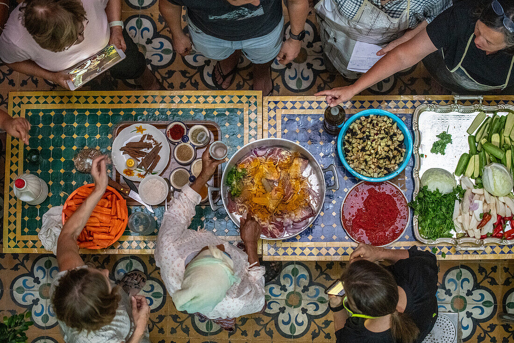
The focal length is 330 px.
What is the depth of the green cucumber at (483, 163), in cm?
241.0
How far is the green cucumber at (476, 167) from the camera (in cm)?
239.8
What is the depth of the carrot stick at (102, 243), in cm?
235.2
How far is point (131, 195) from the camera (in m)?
2.477
